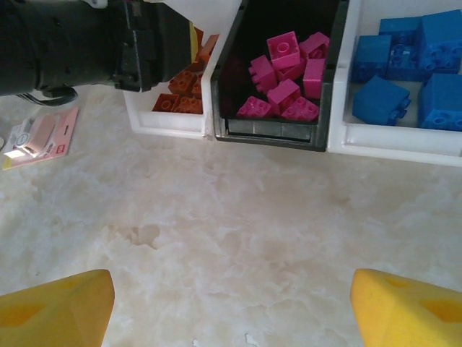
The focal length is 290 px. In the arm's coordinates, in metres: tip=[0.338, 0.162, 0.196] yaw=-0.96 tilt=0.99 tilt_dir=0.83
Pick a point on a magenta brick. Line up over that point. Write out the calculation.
Magenta brick: pixel (302, 110)
Where the gripper would land: (299, 312)
Error right in the picture ~ 0.030 m
Error up in the picture ~ 0.196 m
Picture right, in the arm's axes = (cos(yaw), sin(yaw)) = (cos(-0.96), sin(-0.96)) = (0.574, -0.819)
Picture up, in the arm's axes = (-sin(yaw), cos(yaw)) = (0.819, 0.574)
Move = error right * picture right + error up * picture up = 0.030 * (0.574, -0.819) + 0.196 * (0.819, 0.574) = (0.178, 0.088) m
Goal = tip + move = (0.338, 0.162) + (0.178, 0.088) = (0.516, 0.250) m
Distance to move = sqrt(0.178**2 + 0.088**2) = 0.199 m
Already lined up (within 0.02 m)? 0.199 >= 0.02, so no
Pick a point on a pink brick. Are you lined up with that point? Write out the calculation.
Pink brick: pixel (283, 46)
Where the gripper would land: (299, 312)
Error right in the picture ~ 0.021 m (measured in the arm's xy plane; from this camera angle, the point appears left of the landing spot)
Error up in the picture ~ 0.274 m
Picture right, in the arm's axes = (cos(yaw), sin(yaw)) = (cos(-0.96), sin(-0.96)) = (0.574, -0.819)
Picture up, in the arm's axes = (-sin(yaw), cos(yaw)) = (0.819, 0.574)
Move = error right * picture right + error up * picture up = 0.021 * (0.574, -0.819) + 0.274 * (0.819, 0.574) = (0.236, 0.140) m
Goal = tip + move = (0.338, 0.162) + (0.236, 0.140) = (0.574, 0.302) m
Distance to move = sqrt(0.236**2 + 0.140**2) = 0.274 m
Lined up (within 0.02 m)? 0.274 >= 0.02, so no
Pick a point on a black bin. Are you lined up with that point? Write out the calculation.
Black bin: pixel (262, 19)
Where the gripper would land: (299, 312)
Error right in the picture ~ 0.001 m
Error up in the picture ~ 0.328 m
Picture right, in the arm's axes = (cos(yaw), sin(yaw)) = (cos(-0.96), sin(-0.96)) = (0.574, -0.819)
Picture up, in the arm's axes = (-sin(yaw), cos(yaw)) = (0.819, 0.574)
Move = error right * picture right + error up * picture up = 0.001 * (0.574, -0.819) + 0.328 * (0.819, 0.574) = (0.269, 0.187) m
Goal = tip + move = (0.338, 0.162) + (0.269, 0.187) = (0.607, 0.349) m
Distance to move = sqrt(0.269**2 + 0.187**2) = 0.328 m
Lined up (within 0.02 m)? 0.328 >= 0.02, so no
